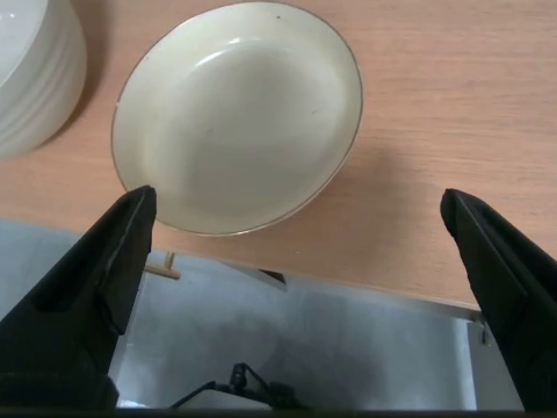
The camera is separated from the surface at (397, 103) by 10 inches.
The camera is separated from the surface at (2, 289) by 25 inches.
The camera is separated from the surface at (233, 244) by 9 inches.
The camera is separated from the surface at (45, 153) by 12 inches.
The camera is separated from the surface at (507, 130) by 9 inches.
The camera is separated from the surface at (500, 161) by 8 inches.
